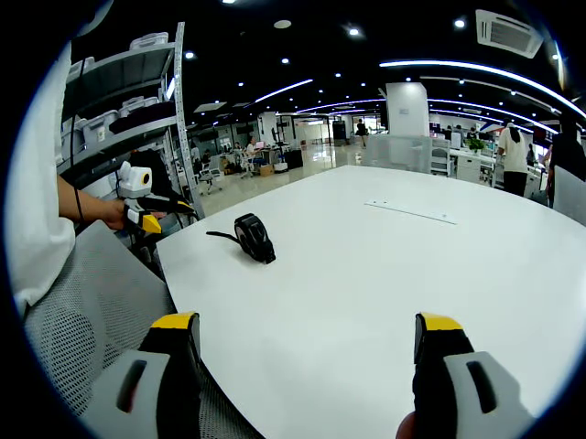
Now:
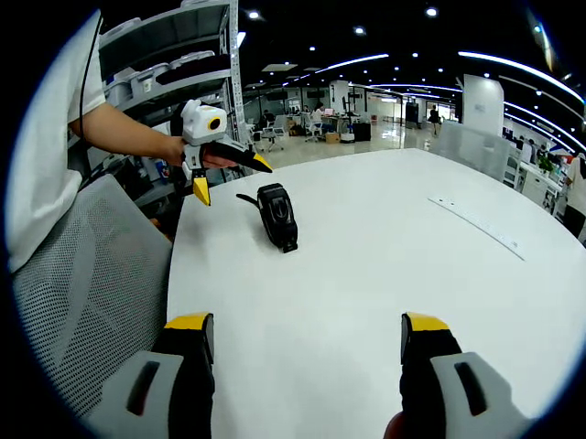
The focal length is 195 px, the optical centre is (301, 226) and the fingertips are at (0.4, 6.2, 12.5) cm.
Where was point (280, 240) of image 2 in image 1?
[262, 255]
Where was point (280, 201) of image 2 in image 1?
[257, 225]
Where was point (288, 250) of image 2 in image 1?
[270, 261]
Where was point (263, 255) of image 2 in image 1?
[250, 269]
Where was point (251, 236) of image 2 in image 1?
[233, 259]
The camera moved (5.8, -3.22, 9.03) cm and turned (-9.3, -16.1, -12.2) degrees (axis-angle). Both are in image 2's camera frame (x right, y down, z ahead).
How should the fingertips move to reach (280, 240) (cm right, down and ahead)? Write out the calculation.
Match in image 1: (262, 255)
Lens distortion: small
Corrected for the turn = (262, 255) rotated by (9.3, 16.1, 12.2) degrees = (315, 220)
Disparity in x = 315 - 280 = 35 px
Pixels from centre = 315 - 301 = 14 px
Depth = (focal length · move right - pixels from centre · move ahead) / disparity = (195 · 5.8 - 14 · 9.03) / 35 = (1131 - 126.42) / 35 = 1004.58 / 35 = 28.7 cm
Right of the camera = (x - centre x) · depth / focal length = (280 - 301) · 28.7 / 195 = -3.1 cm
Down from the camera = (y - centre y) · depth / focal length = (240 - 226) · 28.7 / 195 = 2.1 cm
Offset = (right, down, depth) - fingertips = (-3.1, 2.1, 28.7) - (0.4, 6.2, 12.5) = (-3.5, -4.1, 16.2) cm
Would the fingertips close on that exact spot? no
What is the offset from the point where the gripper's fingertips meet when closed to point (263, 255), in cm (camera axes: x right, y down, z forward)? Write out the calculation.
Match in image 1: (250, 269)
Lens distortion: small
Corrected for the turn = (250, 269) rotated by (9.3, 16.1, 12.2) degrees = (302, 230)
Disparity in x = 302 - 263 = 39 px
Pixels from centre = 302 - 301 = 1 px
Depth = (focal length · move right - pixels from centre · move ahead) / disparity = (195 · 5.8 - 1 · 9.03) / 39 = (1131 - 9.03) / 39 = 1121.97 / 39 = 28.8 cm
Right of the camera ≈ -5.8 cm
Down from the camera ≈ 4.5 cm
Offset = (right, down, depth) - fingertips = (-5.8, 4.5, 28.8) - (0.4, 6.2, 12.5) = (-6.2, -1.7, 16.3) cm
Would the fingertips close on that exact spot? no
